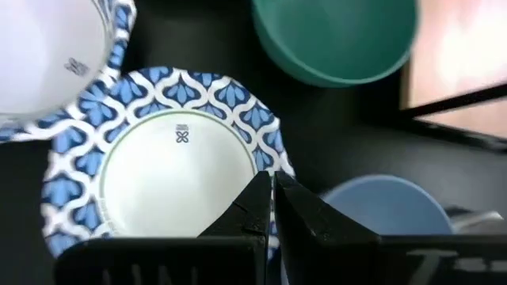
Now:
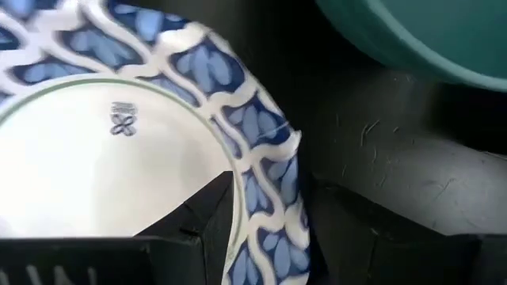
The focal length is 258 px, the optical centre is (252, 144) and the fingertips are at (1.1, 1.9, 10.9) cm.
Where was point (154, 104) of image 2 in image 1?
[199, 123]
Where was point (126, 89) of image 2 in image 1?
[183, 116]
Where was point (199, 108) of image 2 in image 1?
[225, 119]
